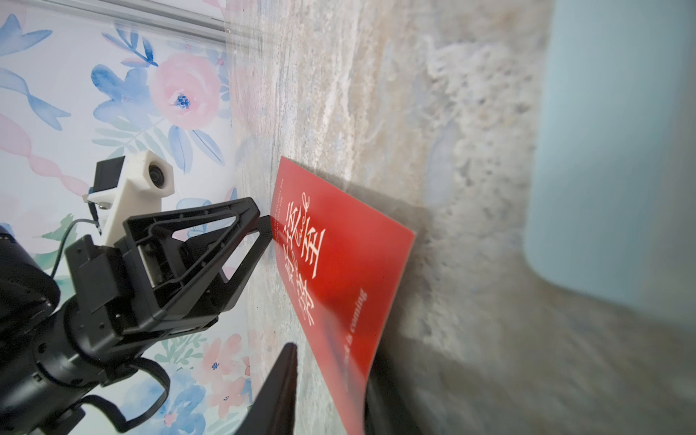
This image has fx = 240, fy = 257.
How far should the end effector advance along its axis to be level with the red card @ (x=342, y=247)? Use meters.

0.017 meters

